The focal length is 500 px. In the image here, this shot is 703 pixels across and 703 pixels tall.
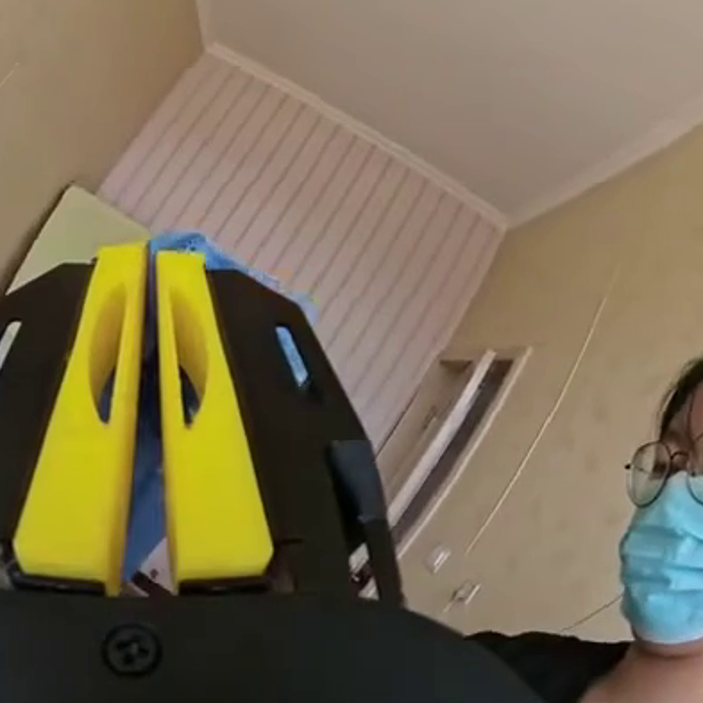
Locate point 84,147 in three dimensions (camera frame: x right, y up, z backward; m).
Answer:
(-1.566, 1.233, -2.556)

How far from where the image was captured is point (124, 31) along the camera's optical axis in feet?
7.165

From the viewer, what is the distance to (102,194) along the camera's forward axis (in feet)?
9.893

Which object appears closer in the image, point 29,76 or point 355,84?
point 29,76

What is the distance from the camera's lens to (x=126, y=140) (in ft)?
9.838

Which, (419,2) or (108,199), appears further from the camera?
(108,199)

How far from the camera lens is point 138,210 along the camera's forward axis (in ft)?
10.112

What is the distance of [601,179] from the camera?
9.330 ft

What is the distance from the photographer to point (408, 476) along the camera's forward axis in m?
2.647

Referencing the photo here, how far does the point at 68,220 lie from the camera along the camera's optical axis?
2.611 metres

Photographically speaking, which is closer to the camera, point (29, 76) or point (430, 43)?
point (29, 76)

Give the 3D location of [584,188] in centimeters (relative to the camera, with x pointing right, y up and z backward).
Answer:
(151.6, 91.2, -302.4)

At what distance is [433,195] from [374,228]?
0.539 metres

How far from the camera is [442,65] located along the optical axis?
8.566ft

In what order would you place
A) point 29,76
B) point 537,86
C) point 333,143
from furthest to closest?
point 333,143 → point 537,86 → point 29,76

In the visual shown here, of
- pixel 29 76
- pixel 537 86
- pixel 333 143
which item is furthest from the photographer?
pixel 333 143

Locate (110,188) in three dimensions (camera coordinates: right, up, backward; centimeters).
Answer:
(-161.9, 111.1, -302.9)

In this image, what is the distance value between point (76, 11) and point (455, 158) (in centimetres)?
261.5

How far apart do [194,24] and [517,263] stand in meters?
2.721

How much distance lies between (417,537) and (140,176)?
280.1 cm

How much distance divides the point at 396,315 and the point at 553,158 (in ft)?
4.652

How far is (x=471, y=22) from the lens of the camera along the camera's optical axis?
223.0 centimetres

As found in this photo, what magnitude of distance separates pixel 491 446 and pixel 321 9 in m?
2.473
